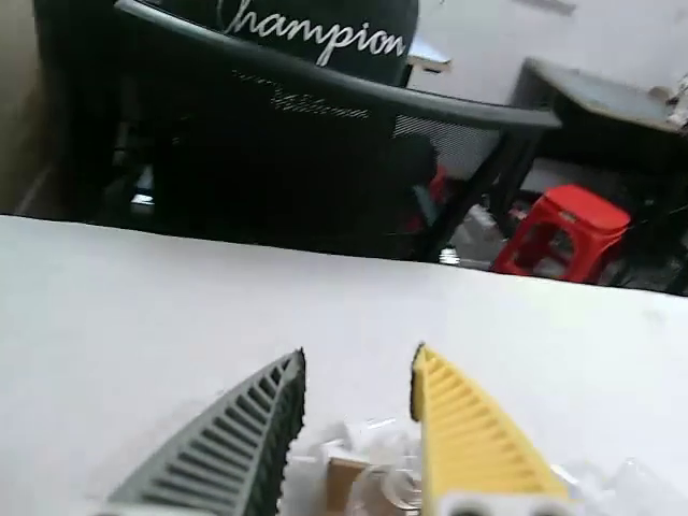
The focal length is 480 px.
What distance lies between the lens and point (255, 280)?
0.466m

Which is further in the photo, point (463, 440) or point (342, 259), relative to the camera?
point (342, 259)

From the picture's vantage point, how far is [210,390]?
0.360m

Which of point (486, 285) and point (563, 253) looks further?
point (563, 253)

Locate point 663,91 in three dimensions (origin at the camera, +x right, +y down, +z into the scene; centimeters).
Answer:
(126.5, -66.0, 192.6)

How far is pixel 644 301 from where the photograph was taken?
1.979ft

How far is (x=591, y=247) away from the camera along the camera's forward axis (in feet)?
4.989

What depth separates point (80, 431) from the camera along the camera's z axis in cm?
31.5

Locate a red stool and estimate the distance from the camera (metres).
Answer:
[564, 226], 1.556 metres

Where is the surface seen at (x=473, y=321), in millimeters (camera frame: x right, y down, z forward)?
(130, 65, 493)

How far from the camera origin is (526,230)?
1688mm

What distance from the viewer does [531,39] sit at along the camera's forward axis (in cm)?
185.5

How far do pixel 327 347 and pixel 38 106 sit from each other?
1.150 metres

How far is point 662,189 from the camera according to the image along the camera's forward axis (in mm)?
1911

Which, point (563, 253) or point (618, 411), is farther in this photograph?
point (563, 253)

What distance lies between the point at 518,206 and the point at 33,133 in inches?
73.00

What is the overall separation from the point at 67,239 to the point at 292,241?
0.931ft

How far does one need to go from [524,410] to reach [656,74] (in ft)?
6.903

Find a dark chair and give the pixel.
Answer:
(300, 118)
